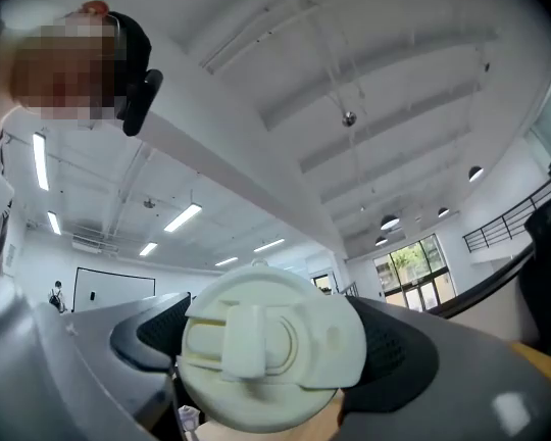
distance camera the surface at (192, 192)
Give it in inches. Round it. 125
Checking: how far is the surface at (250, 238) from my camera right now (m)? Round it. 5.76
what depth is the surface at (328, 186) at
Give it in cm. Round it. 426
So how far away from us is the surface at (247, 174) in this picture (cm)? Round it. 124
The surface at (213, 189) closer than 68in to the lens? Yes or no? No.
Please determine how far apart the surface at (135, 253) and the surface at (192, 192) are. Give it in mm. 3621
